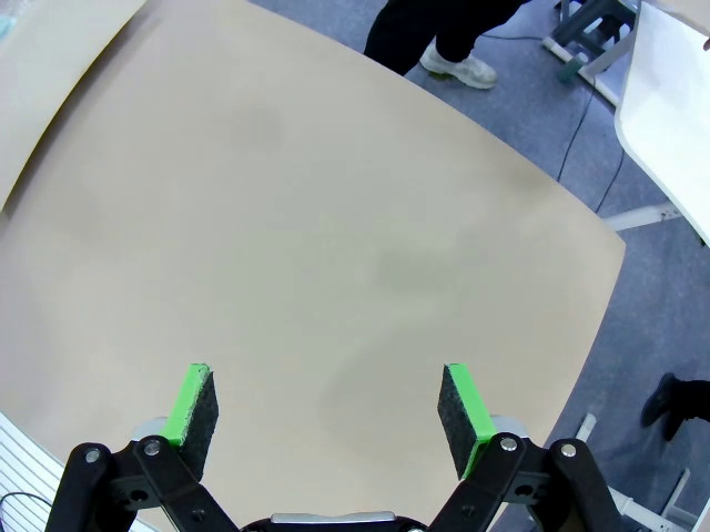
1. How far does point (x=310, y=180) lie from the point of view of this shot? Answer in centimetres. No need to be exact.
It's about 40 cm away.
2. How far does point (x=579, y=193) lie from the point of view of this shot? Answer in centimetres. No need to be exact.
It's about 147 cm away.
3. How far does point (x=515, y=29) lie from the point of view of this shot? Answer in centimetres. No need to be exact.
It's about 151 cm away.
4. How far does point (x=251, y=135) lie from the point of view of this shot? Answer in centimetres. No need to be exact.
It's about 39 cm away.
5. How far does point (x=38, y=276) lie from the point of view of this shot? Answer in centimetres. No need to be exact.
It's about 35 cm away.
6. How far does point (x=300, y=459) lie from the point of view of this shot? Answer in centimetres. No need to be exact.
It's about 39 cm away.
